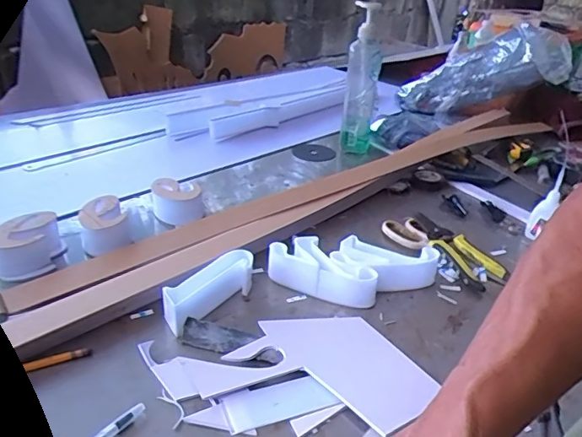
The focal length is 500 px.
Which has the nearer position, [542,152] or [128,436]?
[128,436]

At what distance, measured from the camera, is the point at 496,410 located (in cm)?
27.0

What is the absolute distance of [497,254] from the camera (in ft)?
2.379

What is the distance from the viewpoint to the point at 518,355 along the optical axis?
28.0 cm

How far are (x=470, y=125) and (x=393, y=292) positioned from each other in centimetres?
58.9

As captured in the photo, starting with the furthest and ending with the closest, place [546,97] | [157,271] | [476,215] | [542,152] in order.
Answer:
1. [546,97]
2. [542,152]
3. [476,215]
4. [157,271]

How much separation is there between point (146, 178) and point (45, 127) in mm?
293

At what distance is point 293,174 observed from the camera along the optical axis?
937 mm

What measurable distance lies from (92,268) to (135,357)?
0.155m

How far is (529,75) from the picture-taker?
3.837 feet

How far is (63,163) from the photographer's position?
2.906 feet

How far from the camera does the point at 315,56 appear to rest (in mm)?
2770

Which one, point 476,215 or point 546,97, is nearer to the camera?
point 476,215

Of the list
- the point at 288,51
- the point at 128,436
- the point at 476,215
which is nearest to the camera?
the point at 128,436

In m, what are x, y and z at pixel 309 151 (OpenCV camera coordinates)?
(0.038, -0.141, 1.041)

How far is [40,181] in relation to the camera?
2.870 feet

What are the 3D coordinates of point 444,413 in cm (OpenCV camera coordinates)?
(8.7, 11.0, 27.9)

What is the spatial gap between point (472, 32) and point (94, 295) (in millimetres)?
1401

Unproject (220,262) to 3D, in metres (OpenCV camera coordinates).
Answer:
(-0.082, 0.052, 0.581)

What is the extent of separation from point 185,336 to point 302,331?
0.124m

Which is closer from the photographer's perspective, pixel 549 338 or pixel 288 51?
pixel 549 338

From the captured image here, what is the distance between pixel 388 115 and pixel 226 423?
3.397 feet

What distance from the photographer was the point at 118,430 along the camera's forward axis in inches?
16.42
